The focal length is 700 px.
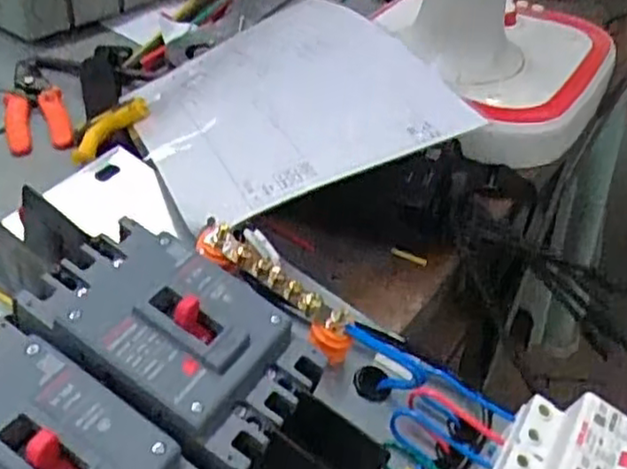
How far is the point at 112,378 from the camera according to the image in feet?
0.982

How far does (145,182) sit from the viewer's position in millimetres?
462

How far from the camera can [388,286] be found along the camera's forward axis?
0.539 meters

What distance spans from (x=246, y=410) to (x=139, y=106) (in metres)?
0.324

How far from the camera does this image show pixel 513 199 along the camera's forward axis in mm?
578

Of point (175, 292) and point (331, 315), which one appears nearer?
point (175, 292)

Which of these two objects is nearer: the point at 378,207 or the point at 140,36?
the point at 378,207

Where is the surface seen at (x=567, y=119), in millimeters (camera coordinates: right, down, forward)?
(223, -102, 618)

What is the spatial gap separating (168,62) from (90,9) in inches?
6.00

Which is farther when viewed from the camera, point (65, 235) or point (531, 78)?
point (531, 78)

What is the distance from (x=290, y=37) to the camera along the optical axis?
0.597 meters

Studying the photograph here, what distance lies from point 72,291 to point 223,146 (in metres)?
0.169

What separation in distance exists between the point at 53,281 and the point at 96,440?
0.089 m

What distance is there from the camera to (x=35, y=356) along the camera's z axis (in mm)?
295

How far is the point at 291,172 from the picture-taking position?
44.5 cm

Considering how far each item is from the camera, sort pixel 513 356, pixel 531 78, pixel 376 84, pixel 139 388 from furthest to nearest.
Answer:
pixel 513 356, pixel 531 78, pixel 376 84, pixel 139 388

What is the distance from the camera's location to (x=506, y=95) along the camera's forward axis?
2.109 feet

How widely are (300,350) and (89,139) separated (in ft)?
1.019

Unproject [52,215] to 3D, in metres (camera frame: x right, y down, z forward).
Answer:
(-0.134, -0.010, 0.361)

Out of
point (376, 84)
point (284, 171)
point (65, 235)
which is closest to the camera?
point (65, 235)

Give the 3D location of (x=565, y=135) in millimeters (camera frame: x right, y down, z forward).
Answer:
(225, -88, 628)

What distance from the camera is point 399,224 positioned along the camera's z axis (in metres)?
0.493

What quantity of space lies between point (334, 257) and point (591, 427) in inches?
9.26
